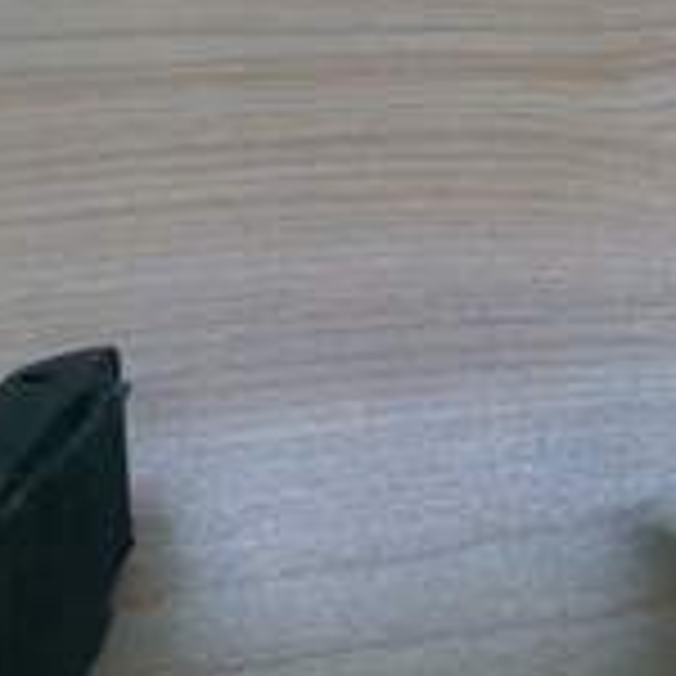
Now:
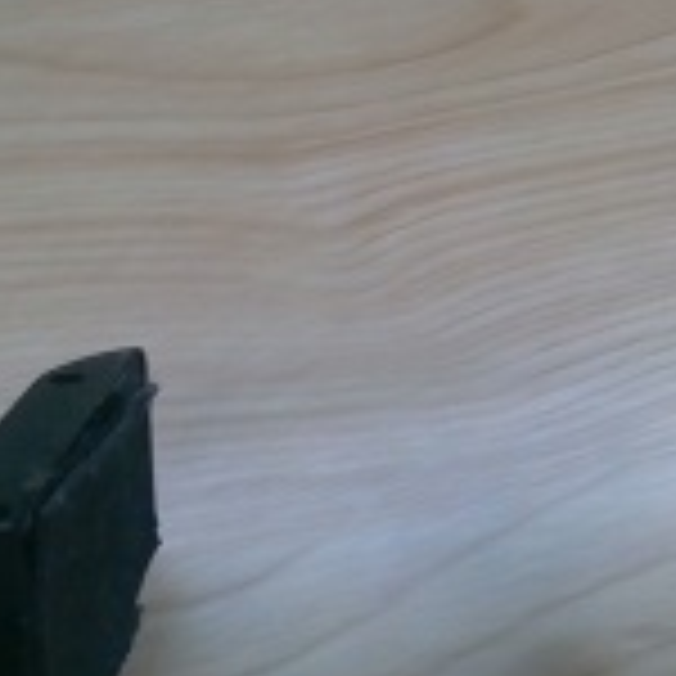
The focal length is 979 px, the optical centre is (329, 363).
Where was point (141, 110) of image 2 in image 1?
[469, 22]
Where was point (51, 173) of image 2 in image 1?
[384, 84]
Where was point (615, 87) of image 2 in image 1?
out of view
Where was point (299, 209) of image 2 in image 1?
[643, 127]
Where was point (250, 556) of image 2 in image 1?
[626, 483]
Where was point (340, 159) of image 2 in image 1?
out of view
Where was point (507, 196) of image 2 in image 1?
out of view
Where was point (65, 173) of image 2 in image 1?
[398, 85]
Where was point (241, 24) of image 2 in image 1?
out of view
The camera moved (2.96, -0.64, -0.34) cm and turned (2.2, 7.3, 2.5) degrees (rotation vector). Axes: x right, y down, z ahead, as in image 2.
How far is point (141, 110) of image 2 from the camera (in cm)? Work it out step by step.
Match in image 1: (469, 22)
Lens distortion: small
Without the rotation = (469, 22) rotated by (-2.2, -7.3, -2.5) degrees = (329, 64)
Shift in x = 329 - 141 = 188 px
Pixels from centre = 329 - 329 = 0 px
Depth = (focal length · move right - pixels from centre · move ahead) / shift = (979 · 2.96 - 0 · (-0.34)) / 188 = (2897.84 - 0) / 188 = 2897.84 / 188 = 15.4 cm
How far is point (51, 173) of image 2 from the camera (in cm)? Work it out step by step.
Match in image 1: (384, 84)
Lens distortion: small
Without the rotation = (384, 84) rotated by (-2.2, -7.3, -2.5) degrees = (248, 124)
Shift in x = 248 - 51 = 197 px
Pixels from centre = 248 - 329 = -81 px
Depth = (focal length · move right - pixels from centre · move ahead) / shift = (979 · 2.96 - (-81) · (-0.34)) / 197 = (2897.84 - 27.54) / 197 = 2870.3 / 197 = 14.6 cm
